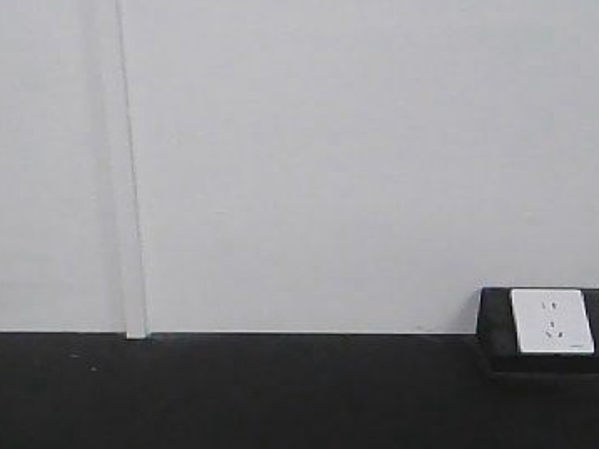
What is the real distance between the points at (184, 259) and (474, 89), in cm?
39.8
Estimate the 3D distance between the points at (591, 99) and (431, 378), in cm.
36.7
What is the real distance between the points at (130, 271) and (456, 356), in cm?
41.2
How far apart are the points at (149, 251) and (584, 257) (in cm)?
53.6
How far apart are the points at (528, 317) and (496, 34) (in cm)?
32.9
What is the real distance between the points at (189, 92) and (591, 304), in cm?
54.2
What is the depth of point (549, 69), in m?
0.913
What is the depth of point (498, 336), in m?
0.971
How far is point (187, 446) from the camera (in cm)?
85.3
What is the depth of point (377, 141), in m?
0.941
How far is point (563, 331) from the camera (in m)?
0.972
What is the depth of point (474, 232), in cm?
98.9
